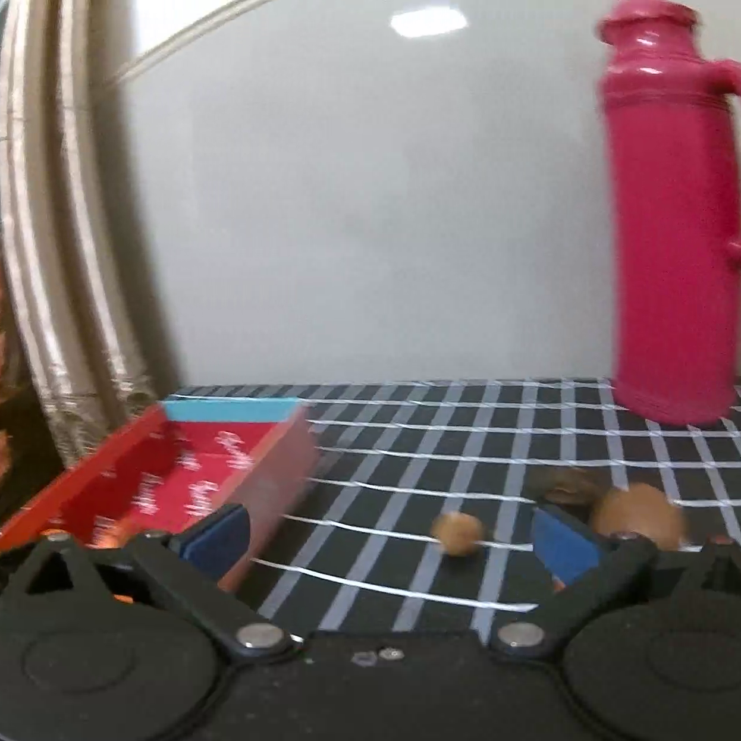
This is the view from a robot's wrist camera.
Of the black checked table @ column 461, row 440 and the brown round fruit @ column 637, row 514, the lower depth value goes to the brown round fruit.
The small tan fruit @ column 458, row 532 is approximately 0.028 metres in width.
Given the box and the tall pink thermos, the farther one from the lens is the box.
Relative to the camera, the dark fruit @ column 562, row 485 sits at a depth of 0.257 metres.
